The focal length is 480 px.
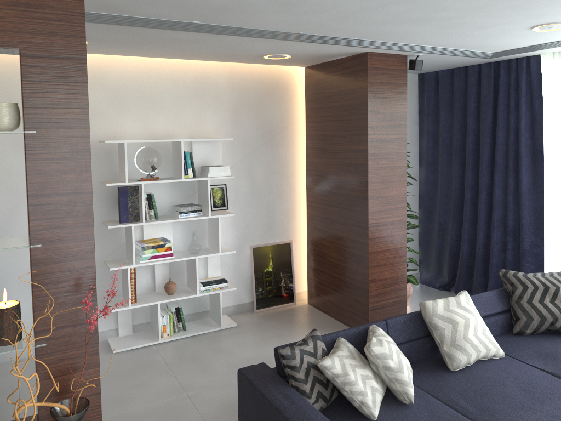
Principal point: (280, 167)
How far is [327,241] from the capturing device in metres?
4.87

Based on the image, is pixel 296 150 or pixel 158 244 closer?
pixel 158 244

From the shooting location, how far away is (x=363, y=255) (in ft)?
14.4

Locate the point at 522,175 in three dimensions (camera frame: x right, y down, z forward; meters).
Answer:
(2.36, 0.08, 4.72)

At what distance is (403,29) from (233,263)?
2.86 m

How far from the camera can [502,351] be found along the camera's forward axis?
3.27 m

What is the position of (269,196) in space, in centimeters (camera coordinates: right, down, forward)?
(-12, 31, 512)

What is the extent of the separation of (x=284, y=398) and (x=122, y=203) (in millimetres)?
2356

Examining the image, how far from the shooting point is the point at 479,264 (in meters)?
5.19

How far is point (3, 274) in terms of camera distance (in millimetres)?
3972

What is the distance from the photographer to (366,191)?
429cm

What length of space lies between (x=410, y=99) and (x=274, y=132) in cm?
184

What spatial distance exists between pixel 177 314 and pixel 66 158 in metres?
3.36

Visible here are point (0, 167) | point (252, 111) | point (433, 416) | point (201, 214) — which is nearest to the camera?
point (433, 416)

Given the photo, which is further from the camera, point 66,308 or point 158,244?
point 158,244

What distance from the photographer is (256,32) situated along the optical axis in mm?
3308

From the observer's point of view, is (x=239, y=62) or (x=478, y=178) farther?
(x=478, y=178)

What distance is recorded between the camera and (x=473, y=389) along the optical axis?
288cm

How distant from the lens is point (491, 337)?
328 centimetres

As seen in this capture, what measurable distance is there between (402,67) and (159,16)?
239cm

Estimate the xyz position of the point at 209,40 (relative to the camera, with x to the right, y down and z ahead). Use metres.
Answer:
(-0.53, -0.94, 3.61)

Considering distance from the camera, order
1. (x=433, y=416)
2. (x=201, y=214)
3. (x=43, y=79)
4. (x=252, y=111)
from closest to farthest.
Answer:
(x=43, y=79)
(x=433, y=416)
(x=201, y=214)
(x=252, y=111)

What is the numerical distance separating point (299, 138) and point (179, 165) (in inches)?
57.3
